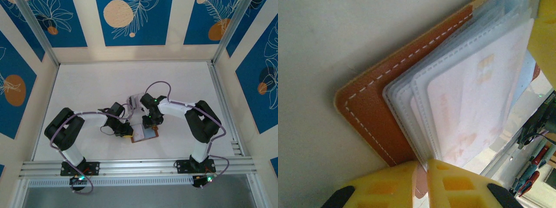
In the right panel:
**Along the gripper frame's vertical axis, how far is the card holder seen at 371,117 from where the gripper points?
a) up by 42 millimeters
b) down by 42 millimeters**
a)

**Where's the card holder seen at 371,117 relative to the claw, left or right?
a) right
b) left**
b)

